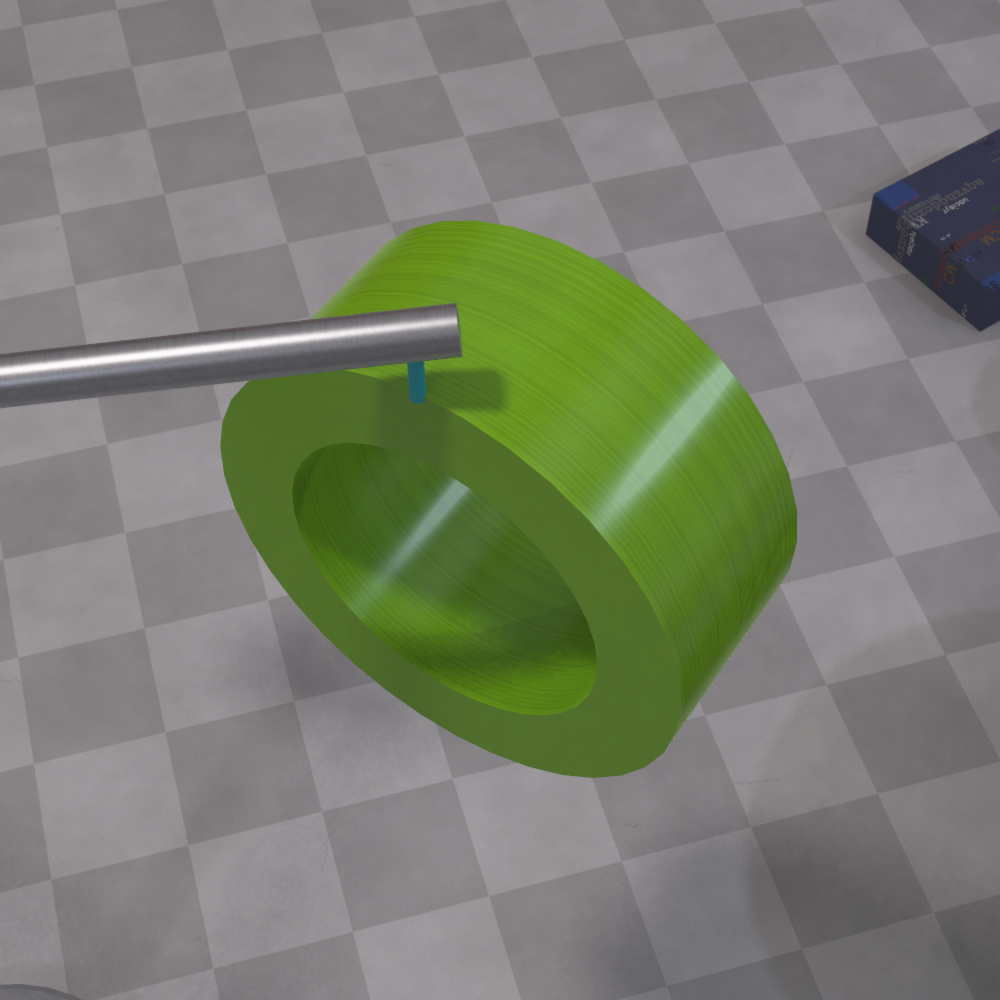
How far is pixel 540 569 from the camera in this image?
1.428 feet

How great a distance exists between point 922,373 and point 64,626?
39.3 centimetres

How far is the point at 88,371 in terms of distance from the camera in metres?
0.33

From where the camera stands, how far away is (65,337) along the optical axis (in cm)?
86.3

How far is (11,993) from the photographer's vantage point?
2.127 feet

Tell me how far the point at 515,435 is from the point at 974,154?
621 millimetres

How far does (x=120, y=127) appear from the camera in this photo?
955mm

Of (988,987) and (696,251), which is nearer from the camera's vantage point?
(988,987)

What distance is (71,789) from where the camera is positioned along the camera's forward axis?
2.344 ft

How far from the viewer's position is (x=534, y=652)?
418 mm

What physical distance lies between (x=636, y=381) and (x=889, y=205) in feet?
1.83

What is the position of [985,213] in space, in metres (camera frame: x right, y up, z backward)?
(0.226, 0.133, -0.871)

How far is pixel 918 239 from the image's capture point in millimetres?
868

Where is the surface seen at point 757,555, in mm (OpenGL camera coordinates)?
(51, -11, -372)

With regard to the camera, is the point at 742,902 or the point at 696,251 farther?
the point at 696,251

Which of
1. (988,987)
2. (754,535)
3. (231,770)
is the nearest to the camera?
(754,535)

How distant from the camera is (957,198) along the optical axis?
0.88m

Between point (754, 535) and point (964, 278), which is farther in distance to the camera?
point (964, 278)

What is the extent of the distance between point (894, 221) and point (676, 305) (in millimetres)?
110

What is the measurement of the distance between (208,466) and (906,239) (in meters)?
0.34

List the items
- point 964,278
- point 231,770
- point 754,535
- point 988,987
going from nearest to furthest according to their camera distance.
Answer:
point 754,535 → point 988,987 → point 231,770 → point 964,278

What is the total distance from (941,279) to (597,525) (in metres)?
0.57

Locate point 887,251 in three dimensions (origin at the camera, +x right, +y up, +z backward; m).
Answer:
(0.185, 0.119, -0.893)
